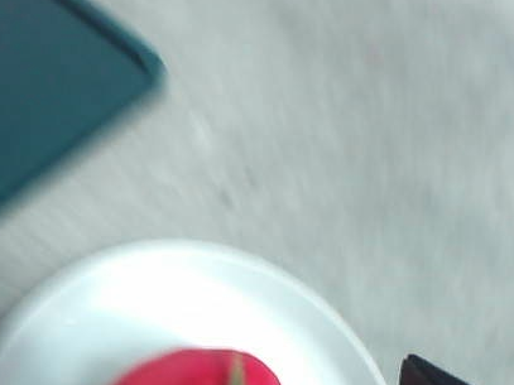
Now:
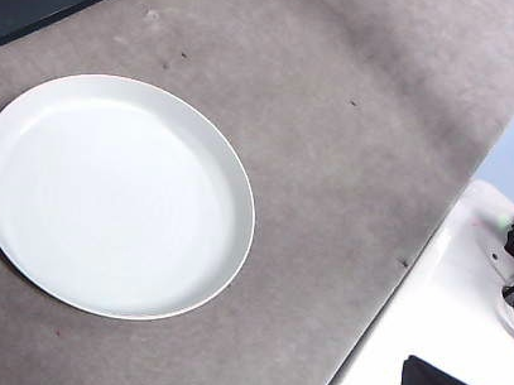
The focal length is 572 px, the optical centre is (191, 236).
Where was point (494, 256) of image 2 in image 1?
out of view
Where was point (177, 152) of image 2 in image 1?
[265, 342]
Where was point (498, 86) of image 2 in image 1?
out of view
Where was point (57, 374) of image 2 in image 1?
out of view
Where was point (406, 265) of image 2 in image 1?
out of view
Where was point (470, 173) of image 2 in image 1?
out of view
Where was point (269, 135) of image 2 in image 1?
[392, 277]
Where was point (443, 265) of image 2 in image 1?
out of view
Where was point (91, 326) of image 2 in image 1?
out of view
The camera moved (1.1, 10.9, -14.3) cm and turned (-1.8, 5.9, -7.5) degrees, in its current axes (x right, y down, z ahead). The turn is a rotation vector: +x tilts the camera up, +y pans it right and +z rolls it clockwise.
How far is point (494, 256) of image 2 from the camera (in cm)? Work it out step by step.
Match in image 1: out of view, so can't triangulate
Depth: about 50.3 cm
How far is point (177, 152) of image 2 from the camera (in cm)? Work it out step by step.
Match in image 1: (265, 342)
Lens distortion: small
Corrected for the turn = (265, 342) rotated by (1.8, -5.9, 7.5) degrees = (193, 328)
Parallax in y = 328 - 152 = 176 px
Pixels from centre = 328 - 236 = 92 px
Depth = (focal length * move down - pixels from centre * move ahead) / parallax = (572 * 10.9 - 92 * (-14.3)) / 176 = (6234.8 - (-1315.6)) / 176 = 7550.4 / 176 = 42.9 cm
